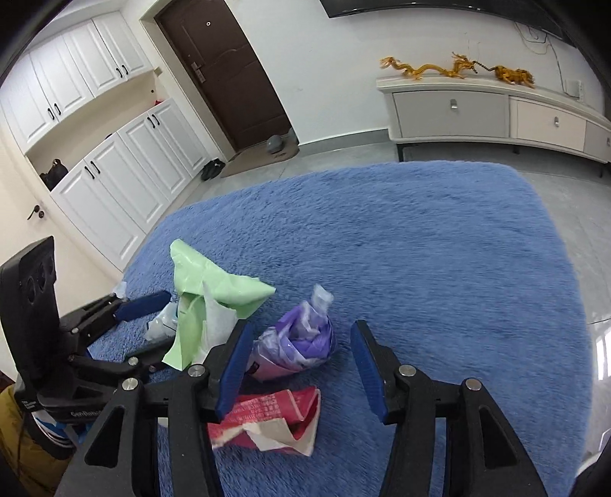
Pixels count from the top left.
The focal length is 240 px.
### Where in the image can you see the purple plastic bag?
(301, 340)

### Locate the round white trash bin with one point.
not found

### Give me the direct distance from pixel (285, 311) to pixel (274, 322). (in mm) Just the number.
11

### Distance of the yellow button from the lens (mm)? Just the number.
can't see any yellow button

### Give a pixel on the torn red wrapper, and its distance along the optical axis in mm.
(275, 416), 90 millimetres

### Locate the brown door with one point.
(229, 72)

